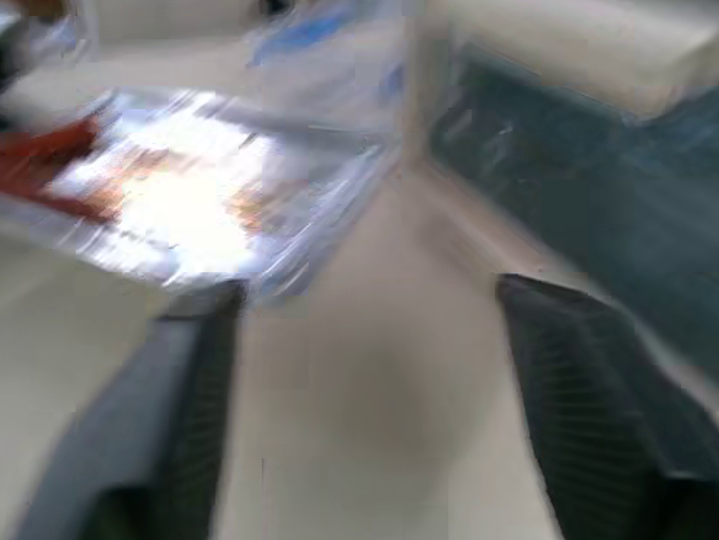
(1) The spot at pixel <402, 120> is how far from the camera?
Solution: around 358 millimetres
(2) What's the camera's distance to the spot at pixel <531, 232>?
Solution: around 324 millimetres
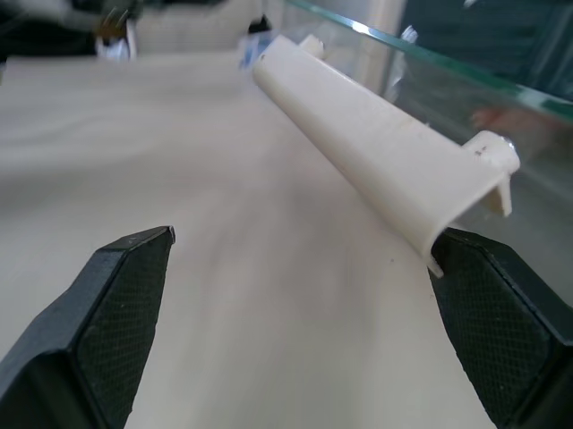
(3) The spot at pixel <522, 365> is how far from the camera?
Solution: around 60 millimetres
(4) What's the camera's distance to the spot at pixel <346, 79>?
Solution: around 120 millimetres
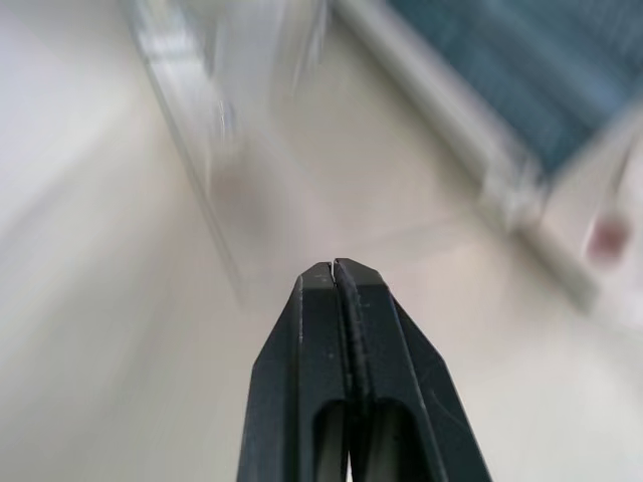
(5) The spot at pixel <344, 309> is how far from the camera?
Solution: around 72 millimetres
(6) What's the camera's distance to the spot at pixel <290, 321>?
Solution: around 71 millimetres
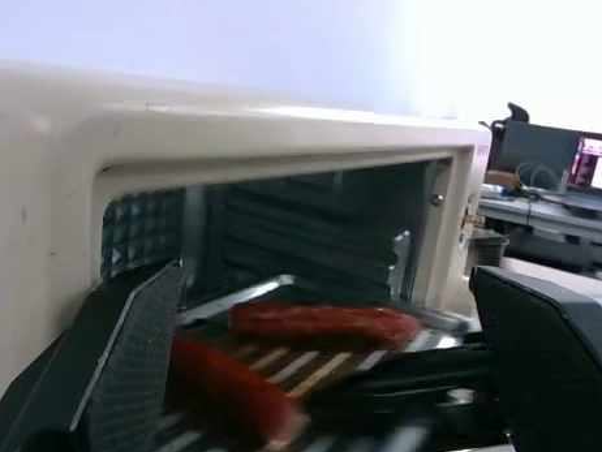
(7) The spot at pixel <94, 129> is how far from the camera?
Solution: around 89 millimetres
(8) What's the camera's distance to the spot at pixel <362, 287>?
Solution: around 366 millimetres
